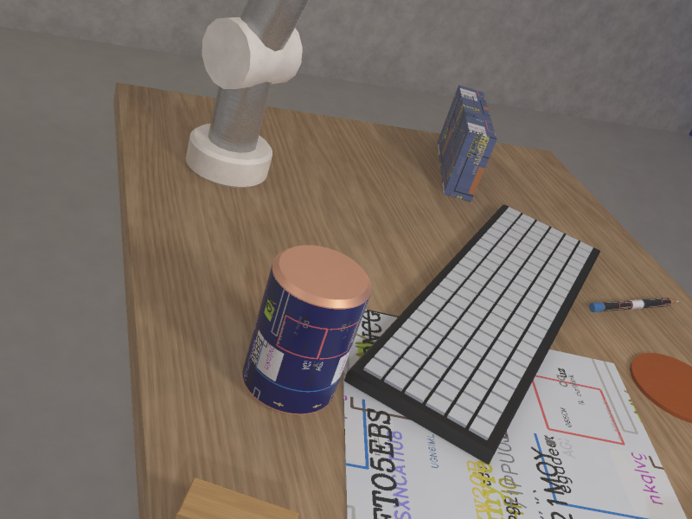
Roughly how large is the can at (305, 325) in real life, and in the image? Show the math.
True size ~ 12.6 cm
Edges: (277, 410), (331, 249)
Size in the image = sqrt((331 - 277)**2 + (410 - 249)**2) = 170 px
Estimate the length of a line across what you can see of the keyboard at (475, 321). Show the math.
True size ~ 12.9 cm
Edges: (420, 292), (544, 357)
Size in the image = sqrt((544 - 420)**2 + (357 - 292)**2) = 140 px
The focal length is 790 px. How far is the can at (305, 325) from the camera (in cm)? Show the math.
Distance = focal length * true size / size in the image = 790 * 12.6 / 170 = 58.6 cm
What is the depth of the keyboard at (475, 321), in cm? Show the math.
Distance = focal length * true size / size in the image = 790 * 12.9 / 140 = 72.8 cm
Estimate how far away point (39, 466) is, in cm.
132.1
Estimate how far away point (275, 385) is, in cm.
57.9
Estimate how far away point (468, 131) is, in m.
0.952
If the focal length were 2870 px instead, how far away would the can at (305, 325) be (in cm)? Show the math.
Distance = focal length * true size / size in the image = 2870 * 12.6 / 170 = 212.7 cm
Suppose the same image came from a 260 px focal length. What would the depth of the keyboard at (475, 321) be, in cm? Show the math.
Distance = focal length * true size / size in the image = 260 * 12.9 / 140 = 24.0 cm
